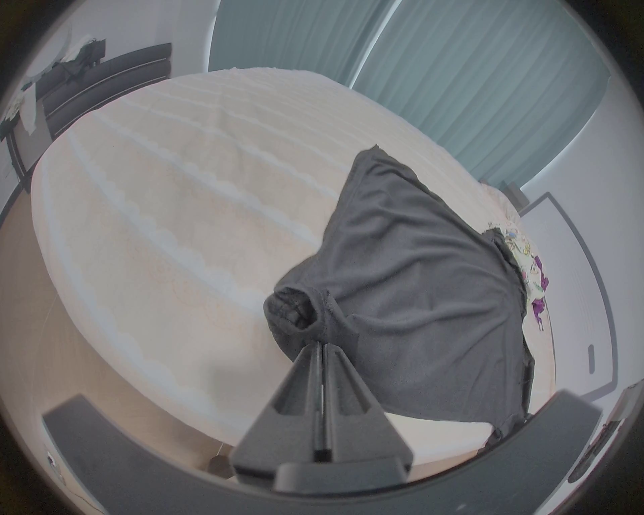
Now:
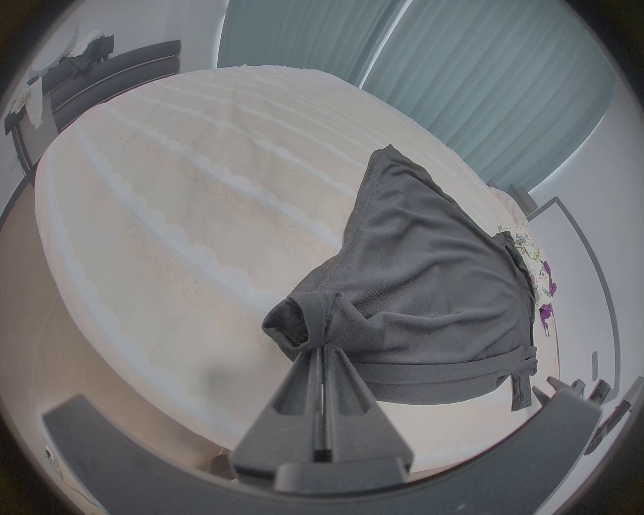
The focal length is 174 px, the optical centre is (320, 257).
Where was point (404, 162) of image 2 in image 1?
[389, 162]
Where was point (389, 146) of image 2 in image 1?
[375, 146]
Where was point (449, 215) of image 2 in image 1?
[435, 213]
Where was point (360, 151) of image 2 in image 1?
[345, 152]
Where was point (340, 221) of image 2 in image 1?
[321, 221]
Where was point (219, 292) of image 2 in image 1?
[206, 290]
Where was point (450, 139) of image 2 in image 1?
[441, 137]
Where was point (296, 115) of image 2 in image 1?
[282, 118]
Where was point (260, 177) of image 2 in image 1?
[245, 182]
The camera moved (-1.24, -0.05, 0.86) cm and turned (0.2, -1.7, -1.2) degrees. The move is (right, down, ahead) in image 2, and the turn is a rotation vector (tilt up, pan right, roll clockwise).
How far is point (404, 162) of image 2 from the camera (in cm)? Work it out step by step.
In image 1: (389, 162)
Lens distortion: too large to triangulate
Depth by eye ≈ 27.5 cm
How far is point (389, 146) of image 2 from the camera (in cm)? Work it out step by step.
In image 1: (375, 146)
Lens distortion: too large to triangulate
Depth by eye ≈ 29.6 cm
